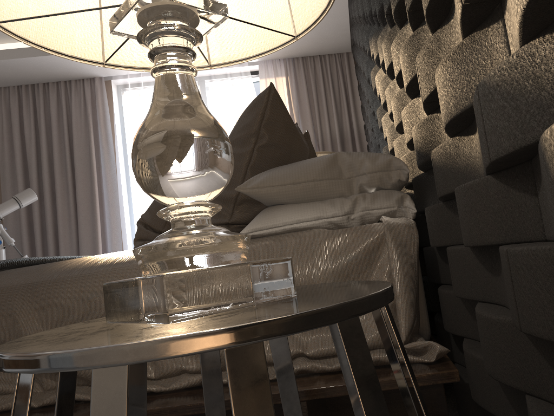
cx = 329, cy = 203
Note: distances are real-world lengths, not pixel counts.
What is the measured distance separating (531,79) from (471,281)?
47 cm

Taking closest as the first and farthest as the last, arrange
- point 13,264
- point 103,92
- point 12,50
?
point 13,264
point 12,50
point 103,92

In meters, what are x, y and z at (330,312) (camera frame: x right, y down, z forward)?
(0.00, 0.10, 0.42)

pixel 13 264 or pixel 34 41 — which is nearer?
pixel 34 41

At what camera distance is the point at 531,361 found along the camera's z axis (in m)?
0.62

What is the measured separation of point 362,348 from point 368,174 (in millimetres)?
854

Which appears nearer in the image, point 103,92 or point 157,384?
point 157,384

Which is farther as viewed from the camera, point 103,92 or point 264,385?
point 103,92

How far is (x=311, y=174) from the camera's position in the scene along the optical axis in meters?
1.30

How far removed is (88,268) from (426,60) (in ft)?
3.29

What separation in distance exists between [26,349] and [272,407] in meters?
0.23

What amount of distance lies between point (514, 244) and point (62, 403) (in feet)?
2.06

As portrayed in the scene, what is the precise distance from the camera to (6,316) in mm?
1186

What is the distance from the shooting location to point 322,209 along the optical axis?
1.25 m

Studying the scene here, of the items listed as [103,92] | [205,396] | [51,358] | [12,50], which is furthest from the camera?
[103,92]

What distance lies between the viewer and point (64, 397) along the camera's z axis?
622 mm

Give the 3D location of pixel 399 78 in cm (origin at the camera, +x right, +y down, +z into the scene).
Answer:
(21, -37, 140)

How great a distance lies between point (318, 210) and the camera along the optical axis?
1.25 metres

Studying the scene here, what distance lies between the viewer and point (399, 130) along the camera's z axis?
5.33ft

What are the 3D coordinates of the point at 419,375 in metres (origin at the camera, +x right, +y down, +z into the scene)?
(0.17, 0.33, 0.93)

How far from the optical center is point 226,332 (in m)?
0.38

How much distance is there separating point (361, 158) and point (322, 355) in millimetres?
528

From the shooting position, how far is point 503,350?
67cm
